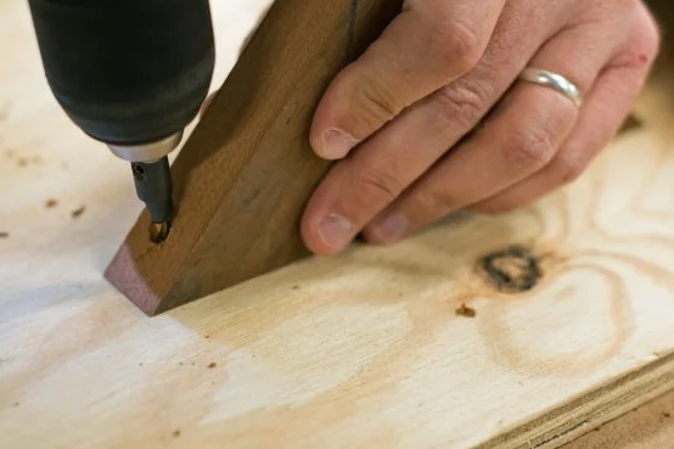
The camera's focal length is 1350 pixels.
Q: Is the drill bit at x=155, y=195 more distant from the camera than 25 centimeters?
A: yes
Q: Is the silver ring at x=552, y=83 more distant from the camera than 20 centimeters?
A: yes
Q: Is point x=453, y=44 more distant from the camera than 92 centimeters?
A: no
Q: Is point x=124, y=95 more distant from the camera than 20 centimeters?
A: yes
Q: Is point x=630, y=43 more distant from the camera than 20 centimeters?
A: yes
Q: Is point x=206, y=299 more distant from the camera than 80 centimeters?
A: no
